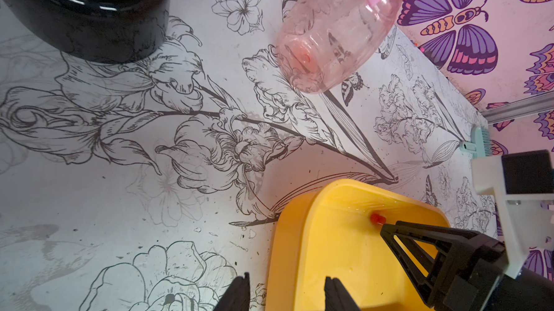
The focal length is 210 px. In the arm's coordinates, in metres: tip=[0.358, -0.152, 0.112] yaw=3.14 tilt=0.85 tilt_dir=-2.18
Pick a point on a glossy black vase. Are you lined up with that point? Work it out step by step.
Glossy black vase: pixel (104, 24)
Where the gripper would land if lowered straight down: (224, 255)
Offset right in the picture ~ -0.089 m
Offset up in the picture ~ 0.134 m
Picture right, in the arm's axes = (cos(yaw), sin(yaw)) = (cos(3.14), sin(3.14)) = (-1.000, 0.002)
Picture up, in the arm's axes = (-sin(yaw), cos(yaw)) = (-0.002, -1.000)
Move = offset right * picture right + offset up * picture up = -0.089 * (-1.000, 0.002) + 0.134 * (-0.002, -1.000) = (0.089, -0.134) m
Target = tip + move = (0.358, -0.152) + (0.089, -0.134) = (0.447, -0.286) m
Length of the move = sqrt(0.089**2 + (-0.134)**2) = 0.161 m
Lined up (within 0.02 m)? 0.161 >= 0.02, so no
